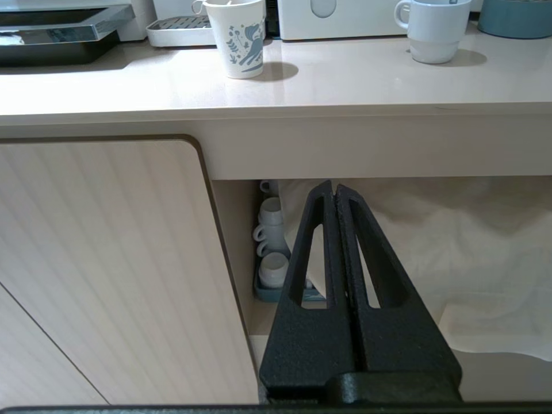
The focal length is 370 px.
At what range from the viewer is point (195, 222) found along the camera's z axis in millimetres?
556

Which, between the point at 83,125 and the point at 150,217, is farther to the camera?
the point at 150,217

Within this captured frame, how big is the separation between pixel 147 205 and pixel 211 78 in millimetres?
197

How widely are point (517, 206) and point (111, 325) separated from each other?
0.820 m

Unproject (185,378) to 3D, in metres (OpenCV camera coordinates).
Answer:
(-0.207, 0.395, 0.881)

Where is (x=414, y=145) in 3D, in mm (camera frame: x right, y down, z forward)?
(173, -77, 454)

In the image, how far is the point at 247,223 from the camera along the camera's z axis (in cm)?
78.4

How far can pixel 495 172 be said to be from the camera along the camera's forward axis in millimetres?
474

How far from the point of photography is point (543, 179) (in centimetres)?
71.5

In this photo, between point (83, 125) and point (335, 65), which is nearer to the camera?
point (83, 125)

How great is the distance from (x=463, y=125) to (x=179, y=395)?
2.926 feet

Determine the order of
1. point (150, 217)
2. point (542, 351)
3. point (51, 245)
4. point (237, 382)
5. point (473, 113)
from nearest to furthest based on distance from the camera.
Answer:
point (473, 113), point (150, 217), point (51, 245), point (542, 351), point (237, 382)

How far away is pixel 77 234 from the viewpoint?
59.6cm

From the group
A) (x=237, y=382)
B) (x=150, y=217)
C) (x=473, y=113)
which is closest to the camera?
(x=473, y=113)

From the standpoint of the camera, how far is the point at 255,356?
823 millimetres

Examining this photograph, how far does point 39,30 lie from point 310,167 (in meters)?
0.433

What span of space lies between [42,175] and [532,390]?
109.6 centimetres

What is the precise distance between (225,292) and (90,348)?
1.255 ft

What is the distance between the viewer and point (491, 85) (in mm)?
443

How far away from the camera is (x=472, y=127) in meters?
0.433

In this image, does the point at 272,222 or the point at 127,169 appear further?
the point at 272,222

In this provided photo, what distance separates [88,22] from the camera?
21.98 inches

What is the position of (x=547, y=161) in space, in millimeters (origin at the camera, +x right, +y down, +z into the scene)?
(348, -59, 456)
